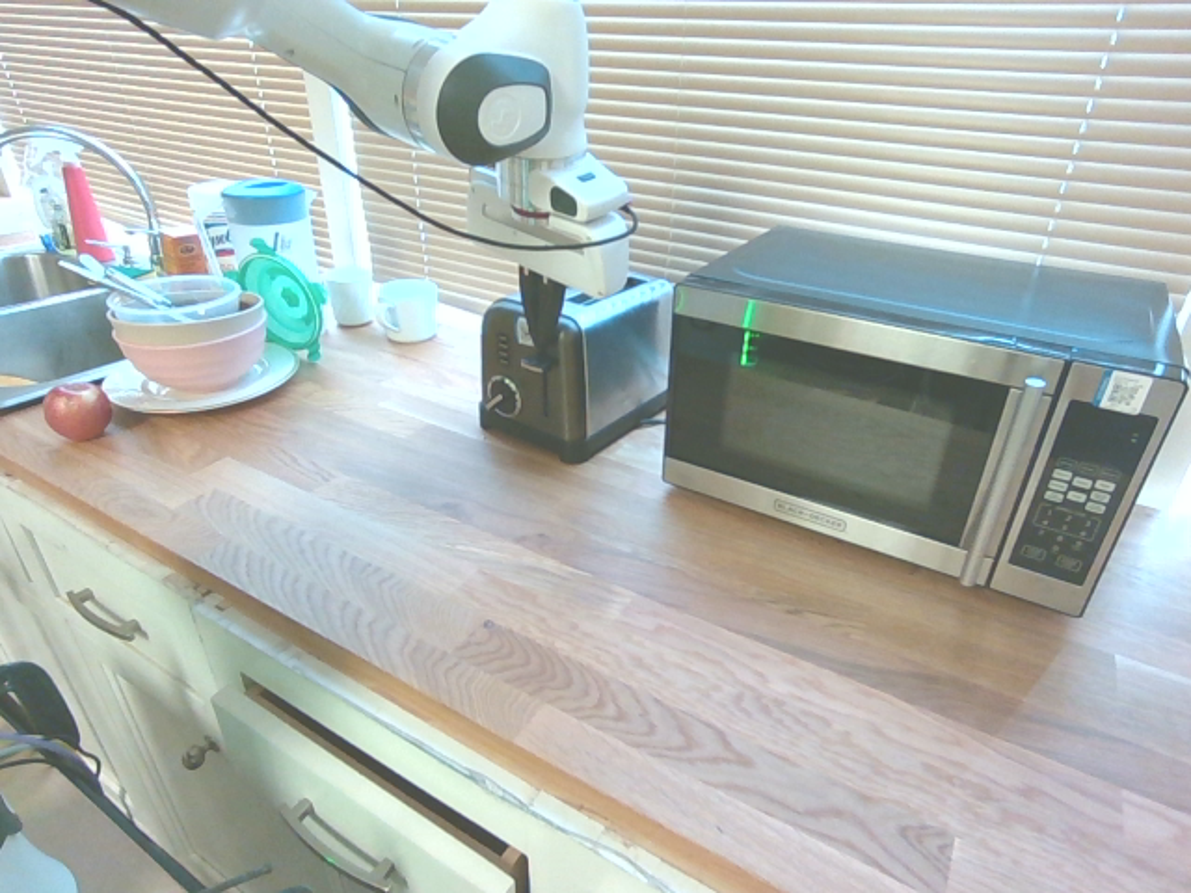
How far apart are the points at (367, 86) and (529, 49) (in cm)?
13.9
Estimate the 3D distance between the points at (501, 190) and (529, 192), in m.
0.04
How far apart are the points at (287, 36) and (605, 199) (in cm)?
27.6
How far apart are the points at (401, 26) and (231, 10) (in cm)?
20.4
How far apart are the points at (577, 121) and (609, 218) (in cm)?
8.7
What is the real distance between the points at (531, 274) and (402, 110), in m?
0.22
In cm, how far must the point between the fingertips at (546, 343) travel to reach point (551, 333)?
2.1
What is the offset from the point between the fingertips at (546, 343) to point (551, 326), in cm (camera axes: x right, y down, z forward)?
0.8, -1.4, -2.7
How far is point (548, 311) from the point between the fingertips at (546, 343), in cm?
5.3
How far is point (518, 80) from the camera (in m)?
0.57
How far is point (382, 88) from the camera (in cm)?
60.2
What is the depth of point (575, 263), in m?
0.71
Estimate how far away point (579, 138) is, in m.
0.67
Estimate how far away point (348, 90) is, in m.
0.62
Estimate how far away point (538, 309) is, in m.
0.80
